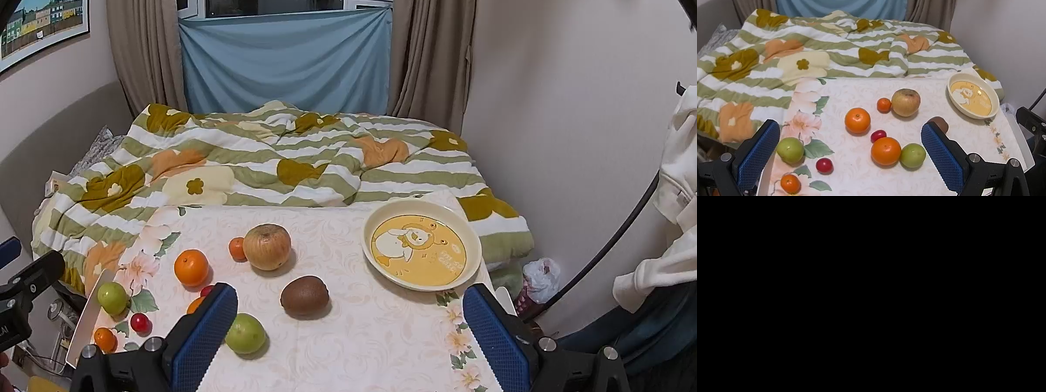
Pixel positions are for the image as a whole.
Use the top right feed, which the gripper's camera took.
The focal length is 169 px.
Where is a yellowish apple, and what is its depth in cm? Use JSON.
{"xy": [905, 102], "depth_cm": 37.0}
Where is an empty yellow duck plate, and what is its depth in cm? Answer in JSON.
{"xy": [973, 99], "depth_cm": 43.0}
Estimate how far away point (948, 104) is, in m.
0.430
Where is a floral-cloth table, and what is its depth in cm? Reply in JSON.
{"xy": [880, 193], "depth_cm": 25.5}
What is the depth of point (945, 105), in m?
0.428
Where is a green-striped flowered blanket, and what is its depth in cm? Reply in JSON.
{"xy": [811, 59], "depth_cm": 86.7}
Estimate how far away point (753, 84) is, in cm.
77.1
